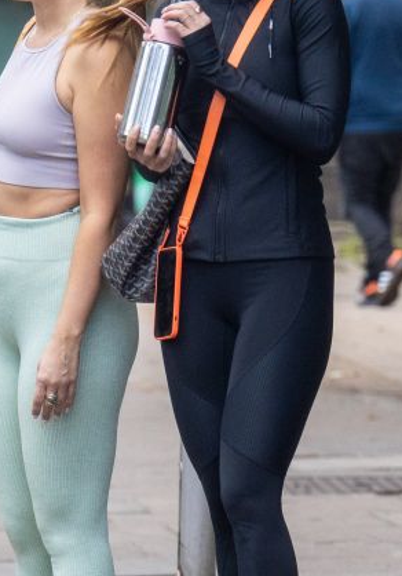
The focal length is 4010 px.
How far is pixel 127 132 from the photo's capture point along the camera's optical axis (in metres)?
7.39

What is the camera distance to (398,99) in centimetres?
2232

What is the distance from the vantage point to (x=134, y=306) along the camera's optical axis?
802 centimetres

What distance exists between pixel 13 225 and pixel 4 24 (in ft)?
130

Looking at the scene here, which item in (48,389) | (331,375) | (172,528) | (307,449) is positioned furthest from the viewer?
(331,375)

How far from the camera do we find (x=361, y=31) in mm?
22273

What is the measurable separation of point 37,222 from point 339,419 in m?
9.41

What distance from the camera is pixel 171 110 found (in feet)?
24.4

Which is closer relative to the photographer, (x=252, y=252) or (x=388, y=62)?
(x=252, y=252)

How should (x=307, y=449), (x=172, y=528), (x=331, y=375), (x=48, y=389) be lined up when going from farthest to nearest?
(x=331, y=375), (x=307, y=449), (x=172, y=528), (x=48, y=389)

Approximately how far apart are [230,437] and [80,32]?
0.83 meters

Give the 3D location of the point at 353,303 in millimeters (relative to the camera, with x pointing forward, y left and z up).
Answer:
(24498, -930, -97)

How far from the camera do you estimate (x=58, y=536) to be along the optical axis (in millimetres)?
7811

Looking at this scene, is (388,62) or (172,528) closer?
(172,528)

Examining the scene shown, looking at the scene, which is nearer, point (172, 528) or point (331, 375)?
point (172, 528)

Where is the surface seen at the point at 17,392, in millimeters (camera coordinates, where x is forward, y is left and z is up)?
(7831, 359, -203)

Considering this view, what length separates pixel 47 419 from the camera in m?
7.65

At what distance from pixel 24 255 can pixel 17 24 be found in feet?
126

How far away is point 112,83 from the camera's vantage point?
7643 mm

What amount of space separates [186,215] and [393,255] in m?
14.3

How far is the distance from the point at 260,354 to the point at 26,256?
50cm

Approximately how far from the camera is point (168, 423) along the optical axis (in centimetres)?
1686

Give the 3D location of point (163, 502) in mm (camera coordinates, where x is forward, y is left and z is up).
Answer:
(13565, 128, -725)
